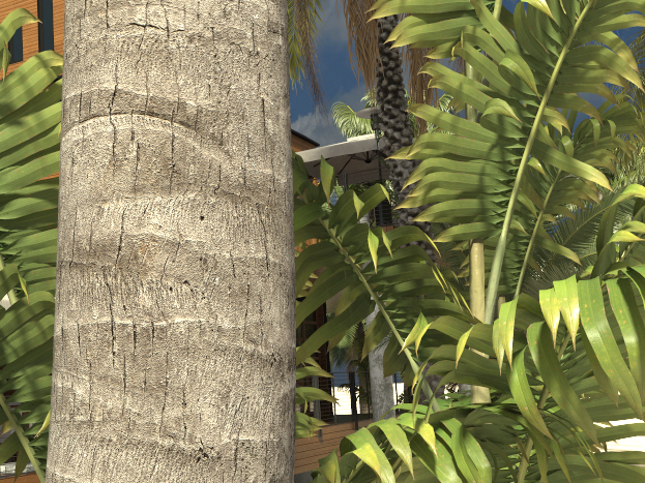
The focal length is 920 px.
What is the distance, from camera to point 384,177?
19.2 m

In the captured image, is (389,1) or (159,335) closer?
(159,335)

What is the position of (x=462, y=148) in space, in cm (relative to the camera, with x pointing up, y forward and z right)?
(33, 326, 49)

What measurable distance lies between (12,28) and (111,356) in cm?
176

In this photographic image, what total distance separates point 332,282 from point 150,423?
2046 mm

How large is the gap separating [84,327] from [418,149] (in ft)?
6.43

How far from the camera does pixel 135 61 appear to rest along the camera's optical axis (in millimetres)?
1430

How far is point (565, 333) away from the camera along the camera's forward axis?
7.65ft

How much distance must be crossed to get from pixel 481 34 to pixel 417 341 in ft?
5.03

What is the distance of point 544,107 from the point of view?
3.30 metres

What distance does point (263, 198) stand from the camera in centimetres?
145

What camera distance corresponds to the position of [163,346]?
134 cm

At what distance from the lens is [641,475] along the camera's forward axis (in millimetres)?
2607

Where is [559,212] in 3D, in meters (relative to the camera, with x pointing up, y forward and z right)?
(0.18, 5.96, 1.52)

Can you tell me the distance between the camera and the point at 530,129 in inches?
133

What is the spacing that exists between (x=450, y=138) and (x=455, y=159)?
0.09 meters

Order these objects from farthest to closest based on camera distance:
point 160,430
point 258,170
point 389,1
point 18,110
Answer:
point 389,1 > point 18,110 > point 258,170 > point 160,430

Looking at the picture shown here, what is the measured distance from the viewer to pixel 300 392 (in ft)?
16.2

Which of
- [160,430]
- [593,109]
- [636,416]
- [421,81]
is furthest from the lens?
[421,81]

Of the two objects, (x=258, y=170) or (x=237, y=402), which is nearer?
(x=237, y=402)

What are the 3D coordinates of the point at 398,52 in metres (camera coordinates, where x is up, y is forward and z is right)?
(2.44, 11.98, 0.97)

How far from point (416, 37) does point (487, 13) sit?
28cm

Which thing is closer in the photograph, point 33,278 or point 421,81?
point 33,278
